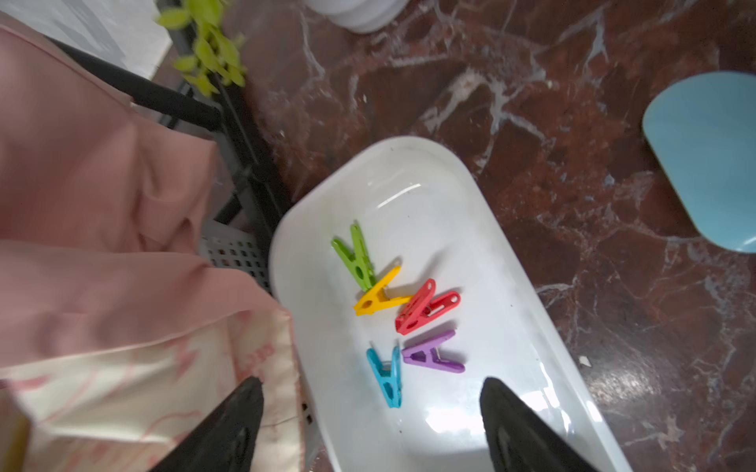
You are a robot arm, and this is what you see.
tool-frame planar end effector move to the white tray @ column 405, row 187: Right 2.8 cm and up 2.5 cm
the purple peg distance (gripper tips): 13.7 cm
L/R of the red clothespin w.r.t. gripper: Right
forward gap from the jaw tips along the gripper's pointing direction to the red clothespin: 10.4 cm
